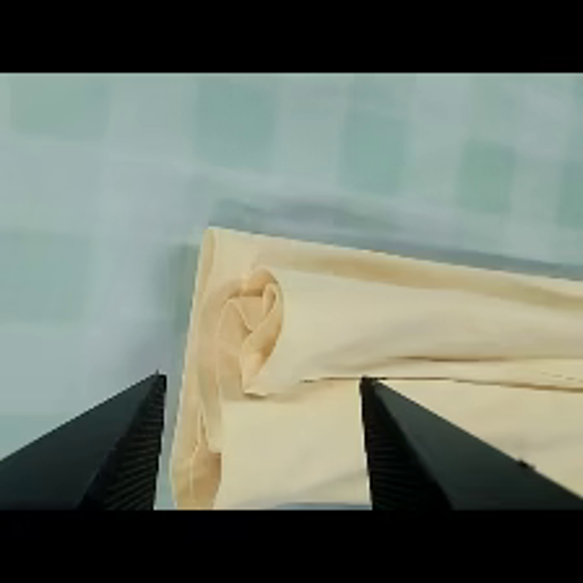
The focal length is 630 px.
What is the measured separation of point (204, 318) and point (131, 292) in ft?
0.12

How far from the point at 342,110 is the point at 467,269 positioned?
4.48 inches

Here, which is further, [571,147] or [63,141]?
[571,147]

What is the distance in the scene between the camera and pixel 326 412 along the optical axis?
1.057ft

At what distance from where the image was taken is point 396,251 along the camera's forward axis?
0.34 meters

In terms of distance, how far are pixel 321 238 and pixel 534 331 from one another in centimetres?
14.9

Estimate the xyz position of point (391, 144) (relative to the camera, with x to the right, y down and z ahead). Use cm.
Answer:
(6.4, -8.4, 33.4)

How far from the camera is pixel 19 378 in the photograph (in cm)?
26.6

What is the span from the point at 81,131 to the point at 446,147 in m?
0.20

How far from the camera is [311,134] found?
314 mm

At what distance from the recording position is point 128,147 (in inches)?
10.94

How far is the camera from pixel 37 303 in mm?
267

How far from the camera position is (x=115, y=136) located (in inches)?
10.84

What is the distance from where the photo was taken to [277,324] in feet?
1.00

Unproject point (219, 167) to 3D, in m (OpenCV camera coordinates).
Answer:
(-0.025, -0.063, 0.296)

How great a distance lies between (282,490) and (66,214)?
6.61 inches

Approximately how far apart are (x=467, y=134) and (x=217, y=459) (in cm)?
22.5

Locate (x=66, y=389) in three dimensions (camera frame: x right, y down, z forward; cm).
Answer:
(-9.0, 3.8, 27.4)

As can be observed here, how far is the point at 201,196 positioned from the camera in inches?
11.55
